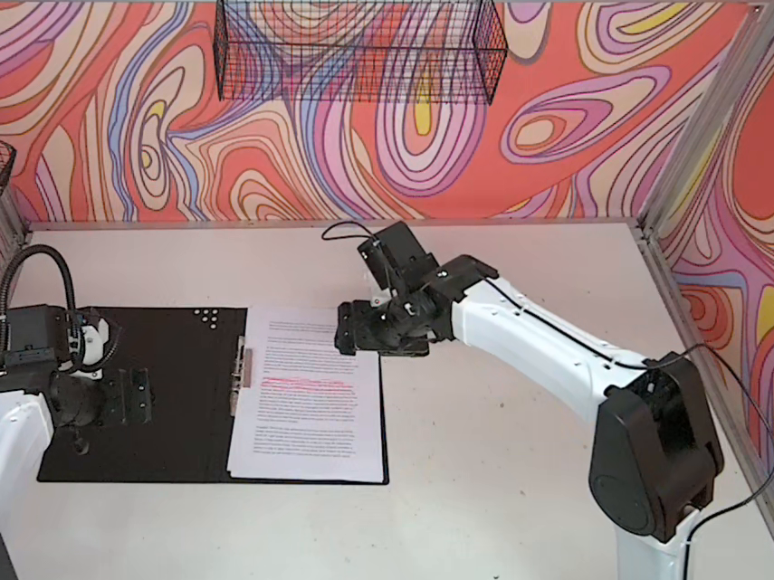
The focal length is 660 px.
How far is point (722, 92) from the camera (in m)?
1.050
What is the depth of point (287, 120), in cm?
112.3
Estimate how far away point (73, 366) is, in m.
0.762
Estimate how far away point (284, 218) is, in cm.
128.3
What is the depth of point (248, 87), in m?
1.073
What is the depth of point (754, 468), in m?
0.985
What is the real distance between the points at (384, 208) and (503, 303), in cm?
65.9
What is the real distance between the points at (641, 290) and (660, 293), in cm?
3.1
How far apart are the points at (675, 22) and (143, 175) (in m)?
0.893
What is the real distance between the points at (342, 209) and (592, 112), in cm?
46.2
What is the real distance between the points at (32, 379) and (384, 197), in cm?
80.1
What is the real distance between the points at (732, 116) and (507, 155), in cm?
34.8
